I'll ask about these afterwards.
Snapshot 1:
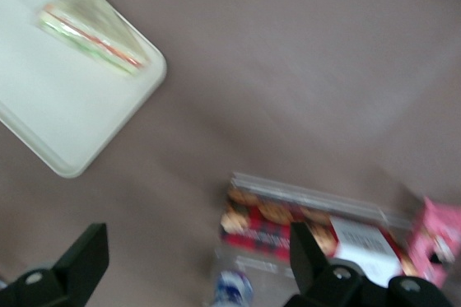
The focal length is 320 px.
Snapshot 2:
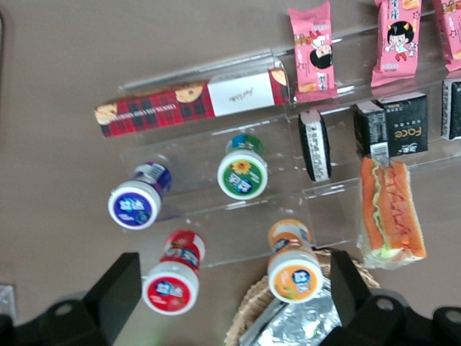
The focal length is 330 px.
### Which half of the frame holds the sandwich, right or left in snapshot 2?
right

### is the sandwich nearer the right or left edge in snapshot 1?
left

